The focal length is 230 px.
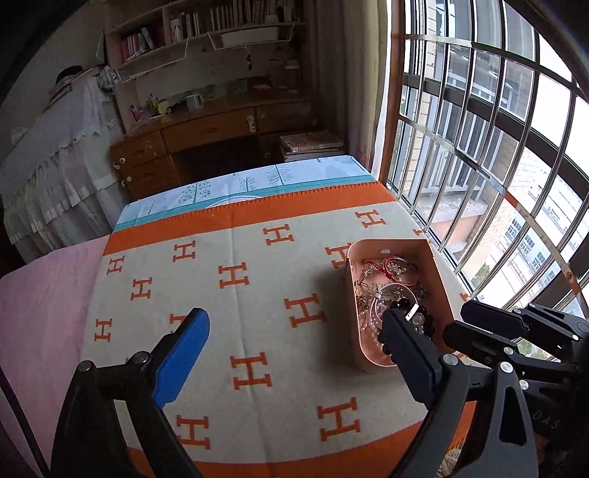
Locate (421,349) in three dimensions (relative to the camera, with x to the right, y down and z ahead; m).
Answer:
(0.051, 0.040, 0.073)

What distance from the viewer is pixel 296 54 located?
105.4cm

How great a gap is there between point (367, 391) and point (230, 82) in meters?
1.72

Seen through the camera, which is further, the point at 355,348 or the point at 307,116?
the point at 307,116

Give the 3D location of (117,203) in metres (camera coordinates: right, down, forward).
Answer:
(-1.085, -0.288, 1.072)

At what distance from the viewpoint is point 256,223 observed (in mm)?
414

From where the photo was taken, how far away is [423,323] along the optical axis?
0.827ft

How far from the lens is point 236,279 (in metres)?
0.33

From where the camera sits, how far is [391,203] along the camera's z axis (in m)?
0.43

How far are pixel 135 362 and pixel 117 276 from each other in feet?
1.32

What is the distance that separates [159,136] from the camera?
916 millimetres

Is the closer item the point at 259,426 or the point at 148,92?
the point at 259,426

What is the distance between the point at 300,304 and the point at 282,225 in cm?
16.2

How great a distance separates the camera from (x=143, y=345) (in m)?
0.26

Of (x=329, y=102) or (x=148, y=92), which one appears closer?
(x=329, y=102)

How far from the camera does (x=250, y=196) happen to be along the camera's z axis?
18.77 inches

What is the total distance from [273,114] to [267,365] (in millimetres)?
1104

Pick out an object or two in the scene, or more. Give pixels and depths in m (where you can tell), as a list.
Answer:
- barred window (497,165)
- wooden desk (206,128): 0.964 m
- black bead bracelet (427,323)
- peach tray (430,275): 0.281 m
